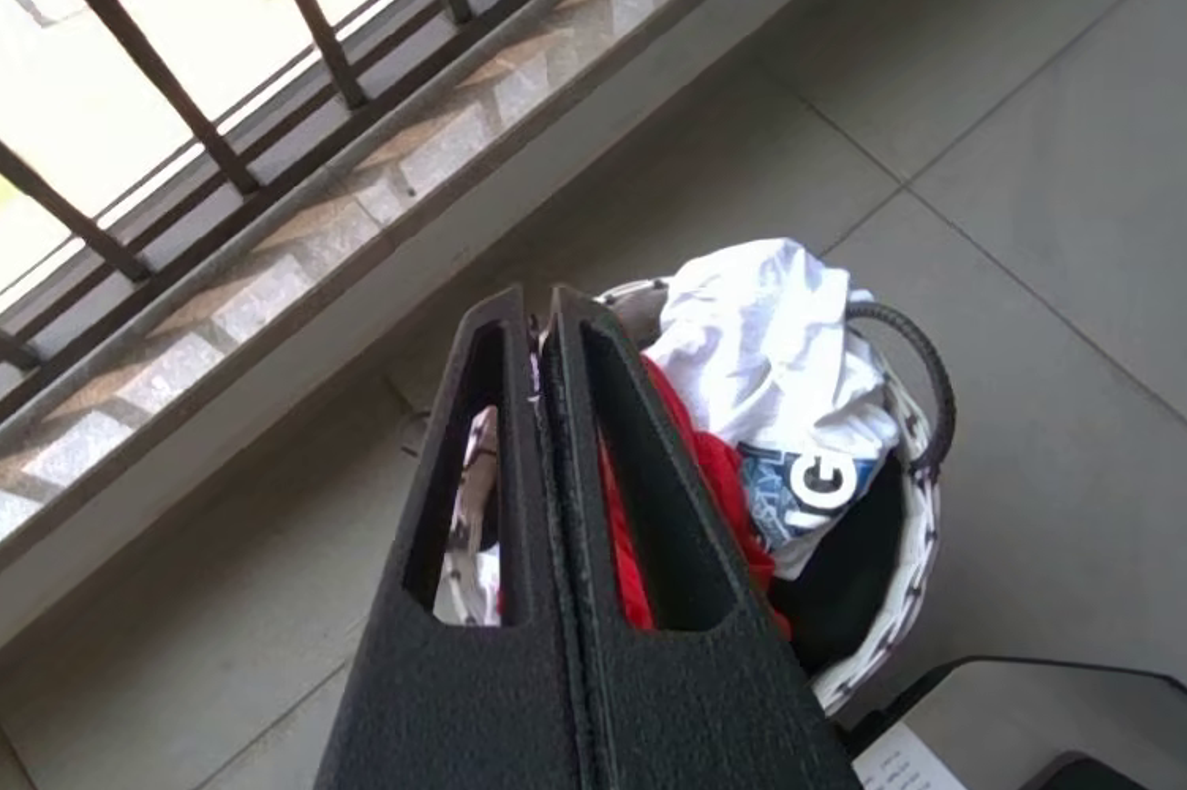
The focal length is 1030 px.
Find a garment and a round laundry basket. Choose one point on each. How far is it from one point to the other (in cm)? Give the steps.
Garment: pixel (772, 372), depth ~ 80.8 cm
Round laundry basket: pixel (892, 621), depth ~ 74.5 cm
Gap in the image plane ~ 19.3 cm
Depth gap = 80.8 - 74.5 = 6.3 cm
Distance = sqrt(gap in the image plane**2 + depth gap**2) = sqrt(19.3**2 + 6.3**2) = 20.3 cm
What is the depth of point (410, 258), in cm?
109.9
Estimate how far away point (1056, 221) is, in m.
1.156
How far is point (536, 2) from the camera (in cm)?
103.2
